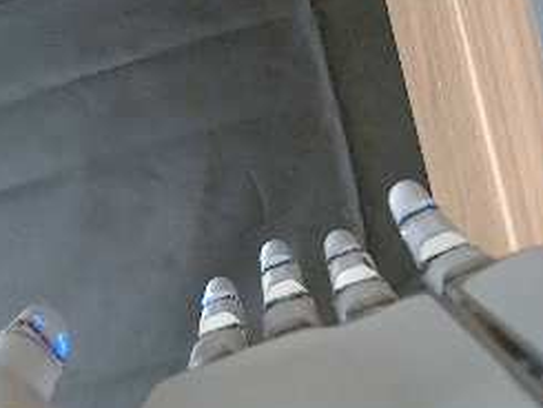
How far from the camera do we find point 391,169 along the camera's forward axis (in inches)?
19.00

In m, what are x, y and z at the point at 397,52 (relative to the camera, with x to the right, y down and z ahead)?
(0.115, -0.132, 0.485)

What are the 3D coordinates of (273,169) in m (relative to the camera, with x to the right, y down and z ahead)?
(-0.001, -0.031, 0.485)

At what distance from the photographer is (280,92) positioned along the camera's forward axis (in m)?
0.486

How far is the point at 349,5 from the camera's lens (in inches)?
19.11

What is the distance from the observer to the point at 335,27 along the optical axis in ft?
1.592

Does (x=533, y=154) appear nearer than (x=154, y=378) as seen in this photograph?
Yes

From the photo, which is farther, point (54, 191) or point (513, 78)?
point (54, 191)

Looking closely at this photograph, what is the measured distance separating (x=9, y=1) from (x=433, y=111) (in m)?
0.439

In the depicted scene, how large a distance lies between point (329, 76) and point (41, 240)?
0.333m

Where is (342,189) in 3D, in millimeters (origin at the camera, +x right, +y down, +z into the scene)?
(64, -13, 482)

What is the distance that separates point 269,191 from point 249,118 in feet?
0.227

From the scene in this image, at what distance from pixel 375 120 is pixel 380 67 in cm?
4.6

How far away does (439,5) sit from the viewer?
371mm

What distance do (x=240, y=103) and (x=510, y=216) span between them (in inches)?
10.03

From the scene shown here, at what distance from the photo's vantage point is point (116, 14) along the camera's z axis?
1.623ft

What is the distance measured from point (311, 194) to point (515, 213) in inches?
7.44

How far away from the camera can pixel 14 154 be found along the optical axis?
0.498m

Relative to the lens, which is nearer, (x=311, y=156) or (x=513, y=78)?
(x=513, y=78)

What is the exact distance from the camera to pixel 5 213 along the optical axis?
0.498m

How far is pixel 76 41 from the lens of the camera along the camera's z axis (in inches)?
19.54
